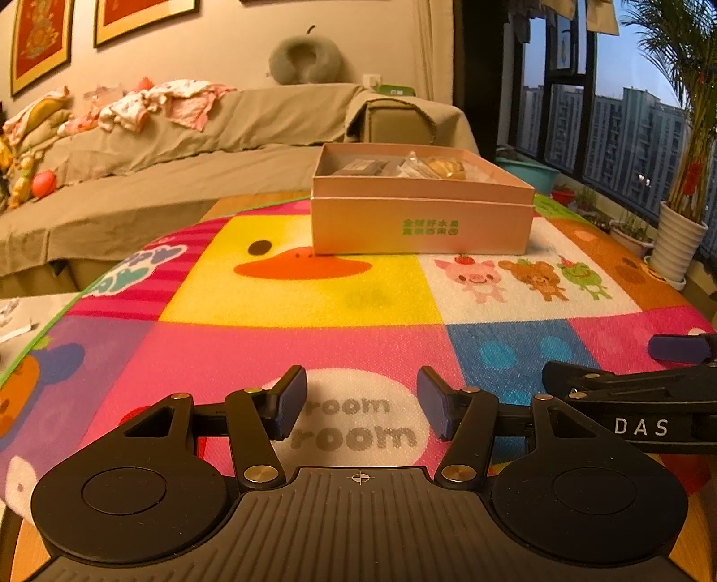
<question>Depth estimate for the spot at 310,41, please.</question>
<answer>Roughly 119.8 cm.</answer>
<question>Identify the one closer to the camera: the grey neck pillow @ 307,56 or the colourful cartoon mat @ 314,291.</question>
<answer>The colourful cartoon mat.</answer>
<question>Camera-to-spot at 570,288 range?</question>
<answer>Roughly 24.5 cm.</answer>
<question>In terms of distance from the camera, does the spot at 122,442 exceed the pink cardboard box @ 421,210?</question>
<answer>Nope.</answer>
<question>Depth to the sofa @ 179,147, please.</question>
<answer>Roughly 123.8 cm.</answer>
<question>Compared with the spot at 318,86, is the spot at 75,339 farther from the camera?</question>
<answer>Nope.</answer>
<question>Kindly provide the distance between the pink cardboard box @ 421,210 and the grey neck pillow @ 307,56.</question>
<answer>Roughly 144.2 cm.</answer>
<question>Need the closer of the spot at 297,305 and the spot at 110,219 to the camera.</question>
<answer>The spot at 297,305.</answer>
